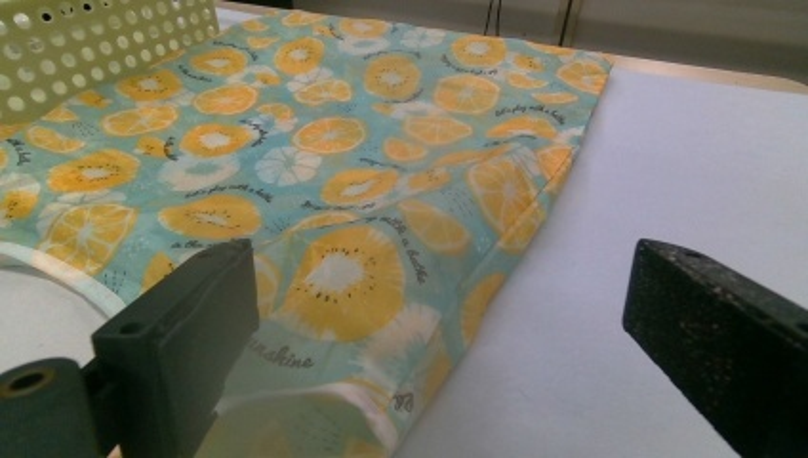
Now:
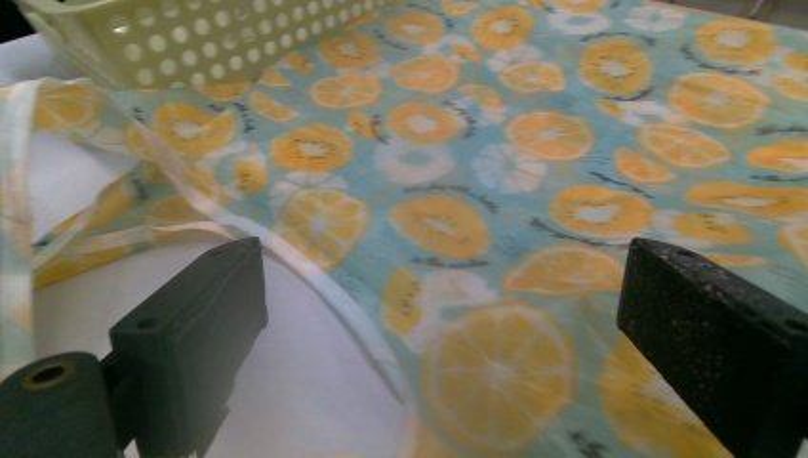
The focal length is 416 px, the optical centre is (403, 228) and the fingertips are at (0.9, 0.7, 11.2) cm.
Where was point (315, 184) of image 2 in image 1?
[89, 200]
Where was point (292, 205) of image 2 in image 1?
[60, 221]
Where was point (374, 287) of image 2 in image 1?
[135, 277]
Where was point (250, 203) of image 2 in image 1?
[16, 228]
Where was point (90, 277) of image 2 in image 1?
out of view
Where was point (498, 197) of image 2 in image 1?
[275, 189]
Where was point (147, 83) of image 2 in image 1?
out of view
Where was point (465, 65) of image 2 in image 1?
[265, 89]
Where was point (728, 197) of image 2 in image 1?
[461, 160]
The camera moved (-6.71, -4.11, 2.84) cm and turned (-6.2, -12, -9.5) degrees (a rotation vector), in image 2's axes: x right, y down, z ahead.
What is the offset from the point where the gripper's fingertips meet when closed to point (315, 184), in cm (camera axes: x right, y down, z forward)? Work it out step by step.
In image 1: (89, 200)
Lens distortion: small
With the camera's turn undone = (89, 200) rotated by (6.2, 12, 9.5) degrees = (215, 121)
Disparity in x = 215 - 315 = -100 px
Pixels from centre = 215 - 403 = -188 px
Depth = (focal length * move right - pixels from centre * move ahead) / disparity = (416 * (-6.71) - (-188) * 2.84) / (-100) = (-2791.36 - (-533.92)) / (-100) = -2257.44 / (-100) = 22.6 cm
Right of the camera = (x - centre x) * depth / focal length = (315 - 403) * 22.6 / 416 = -4.8 cm
Down from the camera = (y - centre y) * depth / focal length = (184 - 228) * 22.6 / 416 = -2.4 cm
Offset = (right, down, depth) - fingertips = (-4.8, -2.4, 22.6) - (0.9, 0.7, 11.2) = (-5.7, -3.1, 11.4) cm
If I closed now, would that point be between the fingertips? no
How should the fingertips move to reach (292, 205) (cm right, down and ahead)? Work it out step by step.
In image 1: (60, 221)
Lens distortion: small
With the camera's turn undone = (60, 221) rotated by (6.2, 12, 9.5) degrees = (191, 136)
Disparity in x = 191 - 292 = -101 px
Pixels from centre = 191 - 403 = -212 px
Depth = (focal length * move right - pixels from centre * move ahead) / disparity = (416 * (-6.71) - (-212) * 2.84) / (-101) = (-2791.36 - (-602.08)) / (-101) = -2189.28 / (-101) = 21.7 cm
Right of the camera = (x - centre x) * depth / focal length = (292 - 403) * 21.7 / 416 = -5.8 cm
Down from the camera = (y - centre y) * depth / focal length = (205 - 228) * 21.7 / 416 = -1.2 cm
Offset = (right, down, depth) - fingertips = (-5.8, -1.2, 21.7) - (0.9, 0.7, 11.2) = (-6.7, -1.9, 10.5) cm
If I closed now, would that point be between the fingertips? no
